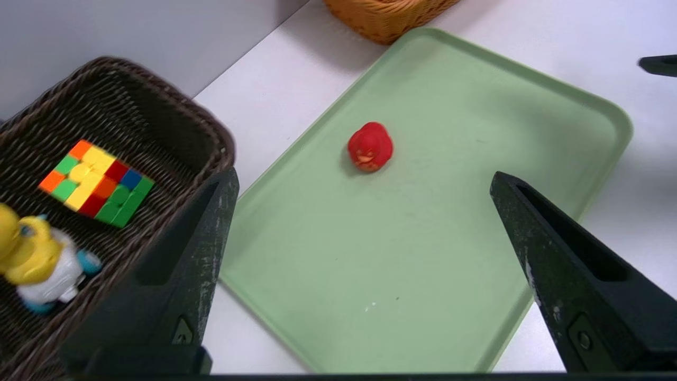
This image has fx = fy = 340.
breadth of the red rubber duck: 1.8 in.
Euclidean distance the red rubber duck at column 370, row 143 to the colourful cube at column 97, row 186: 9.8 in.
